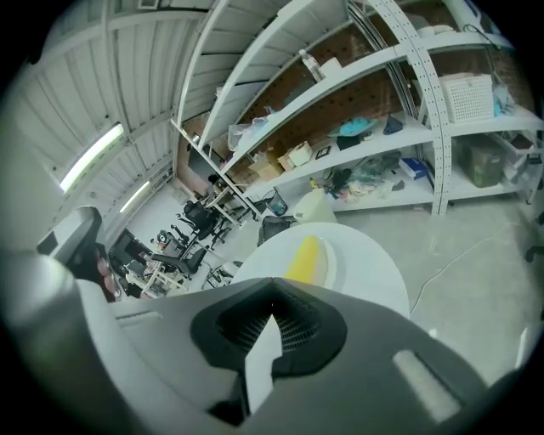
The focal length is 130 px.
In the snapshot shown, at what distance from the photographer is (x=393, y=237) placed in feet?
2.390

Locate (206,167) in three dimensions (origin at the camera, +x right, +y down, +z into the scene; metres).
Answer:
(-1.225, -0.862, 2.081)

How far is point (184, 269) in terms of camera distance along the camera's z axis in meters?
1.455

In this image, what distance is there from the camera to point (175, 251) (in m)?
2.267

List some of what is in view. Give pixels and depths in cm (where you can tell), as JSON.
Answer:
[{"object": "corn", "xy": [303, 257]}, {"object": "table", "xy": [373, 277], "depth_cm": 19.3}]

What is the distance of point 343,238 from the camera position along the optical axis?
0.293 m

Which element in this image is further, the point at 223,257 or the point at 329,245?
the point at 223,257

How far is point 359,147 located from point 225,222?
128.07 inches

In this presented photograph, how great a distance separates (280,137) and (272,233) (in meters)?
1.198

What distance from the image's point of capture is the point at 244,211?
2770mm

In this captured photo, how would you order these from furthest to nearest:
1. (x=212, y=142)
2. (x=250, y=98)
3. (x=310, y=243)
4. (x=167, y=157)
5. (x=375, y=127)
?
(x=167, y=157) > (x=212, y=142) > (x=250, y=98) > (x=375, y=127) > (x=310, y=243)

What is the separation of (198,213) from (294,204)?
7.099ft

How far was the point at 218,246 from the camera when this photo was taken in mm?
2580

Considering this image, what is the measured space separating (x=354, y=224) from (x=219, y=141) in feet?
7.810

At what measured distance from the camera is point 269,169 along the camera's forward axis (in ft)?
3.915

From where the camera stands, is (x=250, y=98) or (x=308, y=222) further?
(x=250, y=98)

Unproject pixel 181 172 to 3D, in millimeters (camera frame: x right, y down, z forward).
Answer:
(-3271, -1542, 3842)

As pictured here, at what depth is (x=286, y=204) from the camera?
1.539 meters
